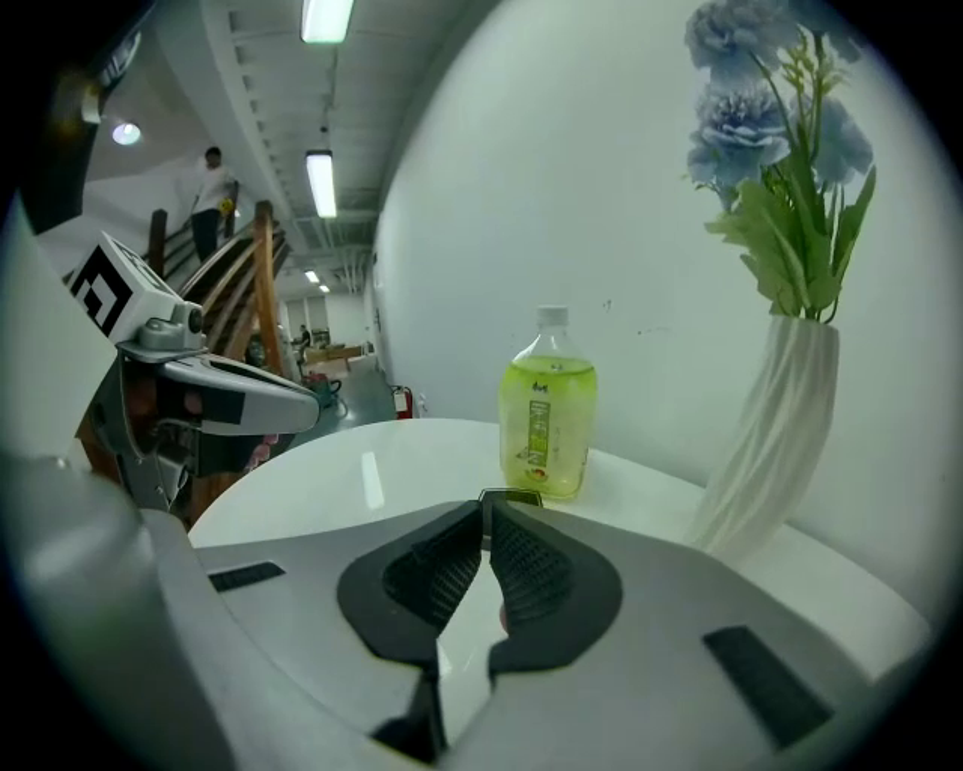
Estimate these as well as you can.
Prompt: Compared to 6 inches, is the yellow-green drink bottle near (549, 416) wider?
Response: no

Prompt: I'd like the distance from the camera to the yellow-green drink bottle near (549, 416).
Response: 8.0 inches

